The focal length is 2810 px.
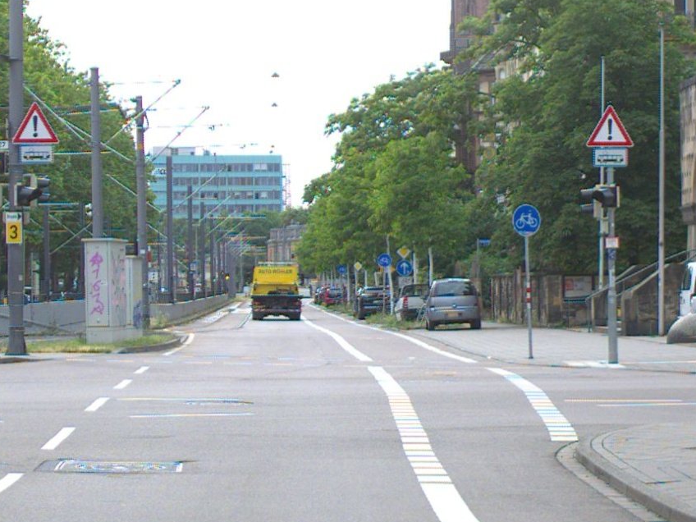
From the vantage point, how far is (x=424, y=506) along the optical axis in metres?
19.4

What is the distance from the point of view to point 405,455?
24.4m

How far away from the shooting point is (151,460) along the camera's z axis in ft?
76.9

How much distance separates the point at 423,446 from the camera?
25.4m

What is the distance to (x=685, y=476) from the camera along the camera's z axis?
2114 cm

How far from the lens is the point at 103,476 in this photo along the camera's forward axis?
70.8 ft

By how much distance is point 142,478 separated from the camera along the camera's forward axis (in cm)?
2153

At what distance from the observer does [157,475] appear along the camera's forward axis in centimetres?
2177
